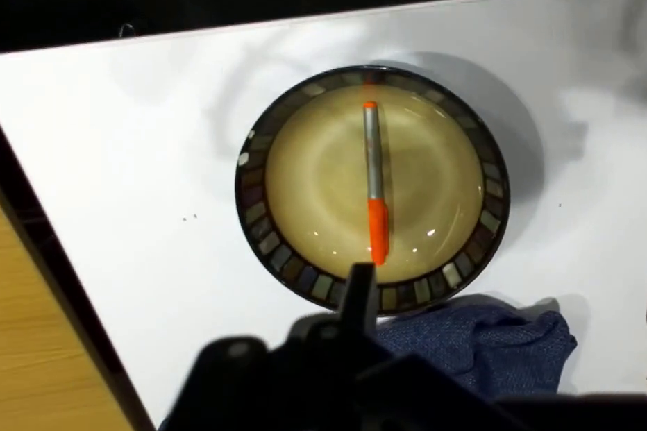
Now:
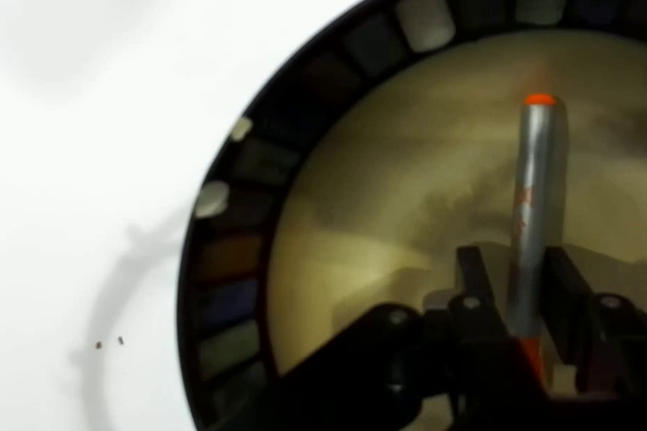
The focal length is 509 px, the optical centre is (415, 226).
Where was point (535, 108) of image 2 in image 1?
[368, 108]
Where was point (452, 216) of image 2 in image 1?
[341, 149]
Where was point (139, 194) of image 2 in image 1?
[197, 148]
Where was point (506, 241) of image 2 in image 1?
[366, 158]
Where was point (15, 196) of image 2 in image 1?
[138, 153]
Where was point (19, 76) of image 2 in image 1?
[134, 99]
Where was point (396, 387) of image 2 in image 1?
on the gripper
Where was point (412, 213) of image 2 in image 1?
[323, 149]
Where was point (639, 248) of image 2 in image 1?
[422, 157]
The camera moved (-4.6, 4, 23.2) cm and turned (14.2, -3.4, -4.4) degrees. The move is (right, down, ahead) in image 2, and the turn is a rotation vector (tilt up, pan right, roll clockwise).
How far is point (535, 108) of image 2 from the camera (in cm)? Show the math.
Same point in image 1: (368, 108)
Lens distortion: small
Without the rotation = (368, 108) rotated by (-14.2, 3.4, 4.4) degrees = (403, 234)
Shift in x = 403 - 535 = -132 px
Pixels from centre = 403 - 415 = -12 px
Depth = (focal length * move right - pixels from centre * move ahead) / shift = (509 * (-4.6) - (-12) * 23.2) / (-132) = (-2341.4 - (-278.4)) / (-132) = -2063 / (-132) = 15.6 cm
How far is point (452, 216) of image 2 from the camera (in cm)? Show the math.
Same point in image 1: (341, 149)
Lens distortion: small
Without the rotation = (341, 149) rotated by (-14.2, 3.4, 4.4) degrees = (373, 272)
Shift in x = 373 - 452 = -79 px
Pixels from centre = 373 - 415 = -42 px
Depth = (focal length * move right - pixels from centre * move ahead) / shift = (509 * (-4.6) - (-42) * 23.2) / (-79) = (-2341.4 - (-974.4)) / (-79) = -1367 / (-79) = 17.3 cm
